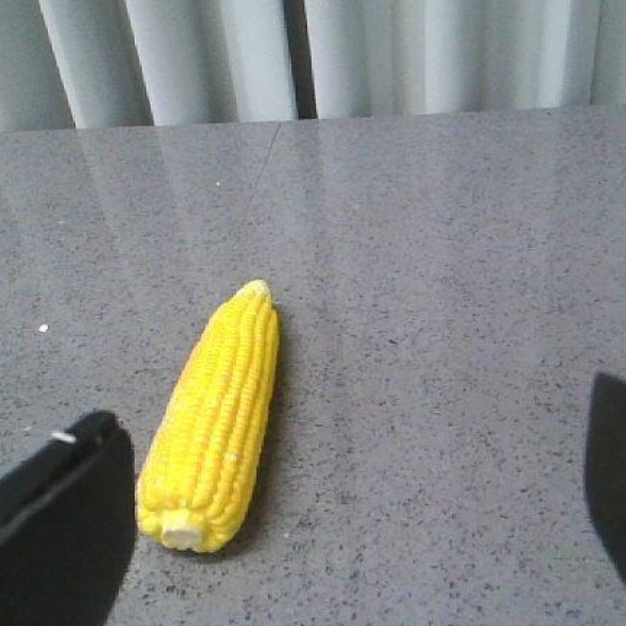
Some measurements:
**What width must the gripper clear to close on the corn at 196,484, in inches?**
About 1.8 inches

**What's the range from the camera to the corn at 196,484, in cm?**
About 30.4 centimetres

